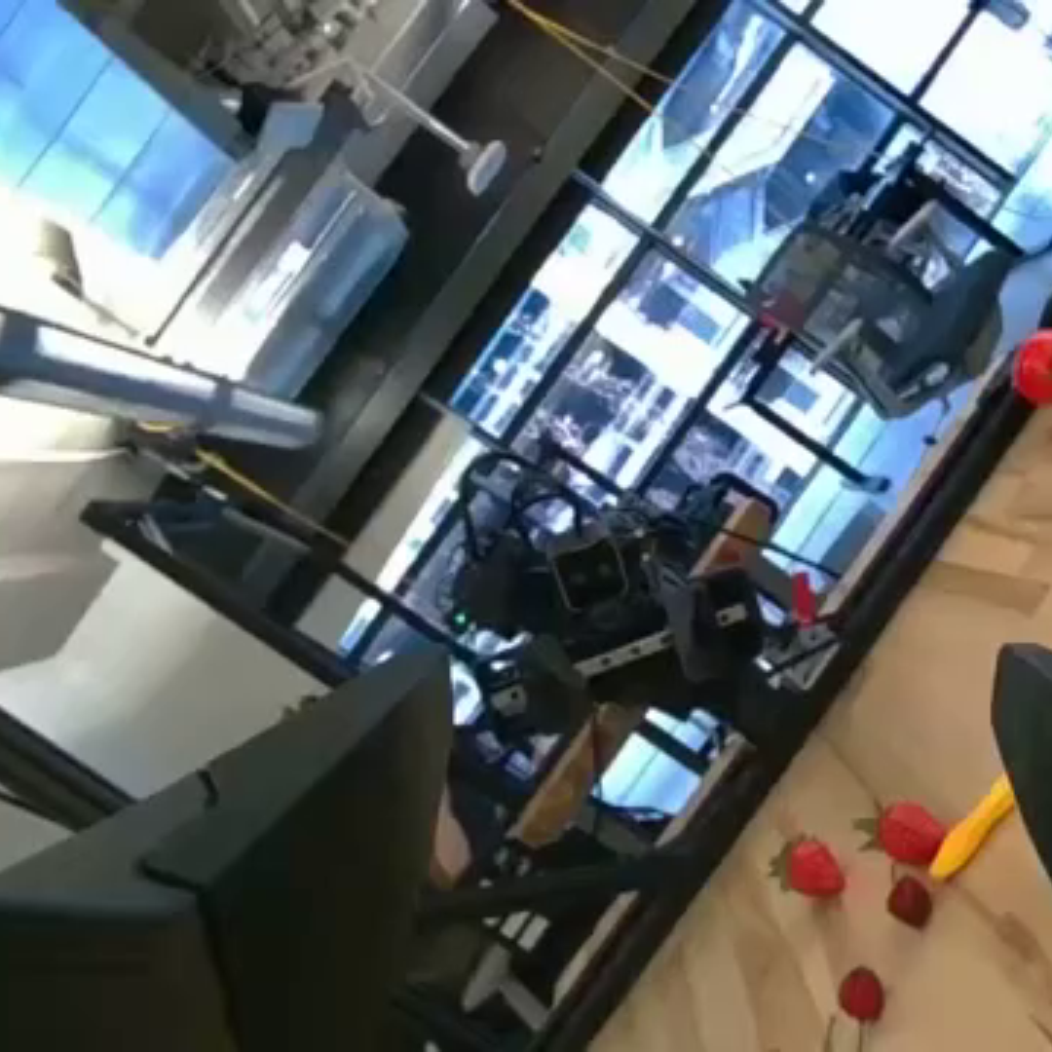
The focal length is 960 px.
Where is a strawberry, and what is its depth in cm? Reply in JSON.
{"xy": [810, 875], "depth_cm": 55.9}
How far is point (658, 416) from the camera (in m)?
3.95
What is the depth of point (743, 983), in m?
0.59
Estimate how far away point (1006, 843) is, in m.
0.44
